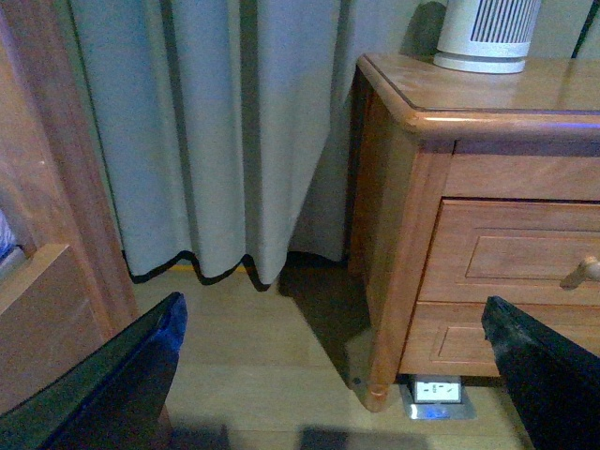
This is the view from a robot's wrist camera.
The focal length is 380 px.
**When you look at this photo, can you tell me which of the two, the surface at (550, 232) or the surface at (31, 125), is positioned farther away from the camera that took it?
[a] the surface at (31, 125)
[b] the surface at (550, 232)**
b

**Give the depth of the honey-coloured wooden nightstand at (412, 235) relative to the camera.
[a] 207 millimetres
[b] 414 millimetres**
b

**How far from the camera would you say the surface at (486, 254) is?
[a] 209 millimetres
[b] 103 millimetres
[c] 50 millimetres
[d] 427 millimetres**
d

**From where this photo was taken, how far away is the surface at (185, 188)?
[a] 437 millimetres
[b] 236 millimetres
[c] 808 millimetres**
c

**Give me the range from the camera to the surface at (279, 127).
[a] 677 millimetres
[b] 340 millimetres**
a

**Which has more distance from the camera: the surface at (465, 303) or the surface at (193, 84)?
[a] the surface at (465, 303)
[b] the surface at (193, 84)**
b

**What is the distance between the surface at (550, 232) and the honey-coloured wooden nightstand at (412, 235), measured point to point?
[a] 152 millimetres
[b] 83 millimetres**
a

